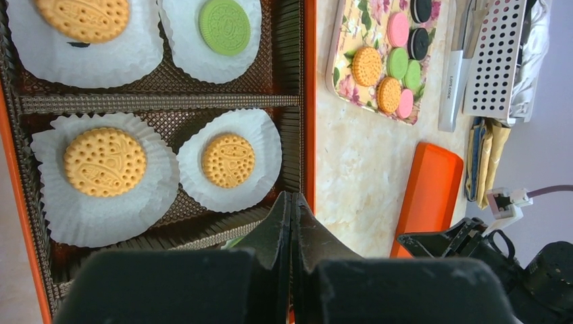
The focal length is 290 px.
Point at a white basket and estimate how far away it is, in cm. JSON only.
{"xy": [492, 69], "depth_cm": 56.0}
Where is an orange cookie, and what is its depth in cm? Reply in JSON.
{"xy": [367, 61], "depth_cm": 36.1}
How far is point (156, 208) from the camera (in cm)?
22.4
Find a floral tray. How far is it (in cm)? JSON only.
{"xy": [361, 23], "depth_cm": 36.2}
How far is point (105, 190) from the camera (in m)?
0.198
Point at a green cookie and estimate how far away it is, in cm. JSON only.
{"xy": [223, 19], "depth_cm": 23.7}
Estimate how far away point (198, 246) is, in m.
0.218
